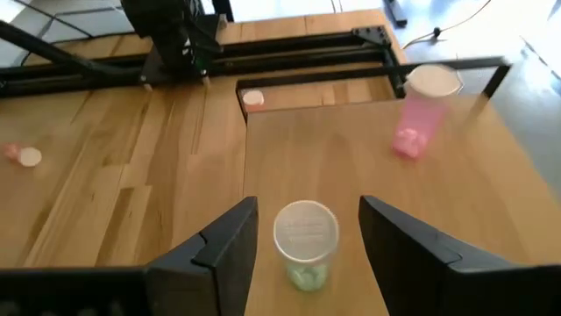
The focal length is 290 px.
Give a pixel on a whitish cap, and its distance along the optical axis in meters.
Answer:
(433, 81), 0.156 meters

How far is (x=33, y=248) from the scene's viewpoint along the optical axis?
344mm

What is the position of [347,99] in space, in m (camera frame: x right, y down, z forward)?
(0.098, -0.093, 0.454)

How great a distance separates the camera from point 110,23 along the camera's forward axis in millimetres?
661

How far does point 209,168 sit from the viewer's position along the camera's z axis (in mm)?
396

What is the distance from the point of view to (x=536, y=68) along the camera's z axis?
5.477 ft

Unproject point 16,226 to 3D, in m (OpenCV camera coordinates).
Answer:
(-0.349, 0.088, 0.365)

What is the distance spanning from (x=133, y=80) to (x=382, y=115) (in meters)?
0.466

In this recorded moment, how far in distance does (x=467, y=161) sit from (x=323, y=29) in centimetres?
46.1

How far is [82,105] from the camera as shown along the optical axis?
0.498 m

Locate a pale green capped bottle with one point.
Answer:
(305, 244)

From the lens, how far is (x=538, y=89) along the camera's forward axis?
1.568 metres

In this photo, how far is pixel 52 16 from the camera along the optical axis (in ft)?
2.206

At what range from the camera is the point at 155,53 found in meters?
0.532

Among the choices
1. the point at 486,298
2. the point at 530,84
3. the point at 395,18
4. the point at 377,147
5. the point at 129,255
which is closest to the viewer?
the point at 486,298

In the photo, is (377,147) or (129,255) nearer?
(377,147)

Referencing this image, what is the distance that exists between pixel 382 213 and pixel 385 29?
52.3 cm

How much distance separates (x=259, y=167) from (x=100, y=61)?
21.08 inches

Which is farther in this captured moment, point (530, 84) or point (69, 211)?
point (530, 84)
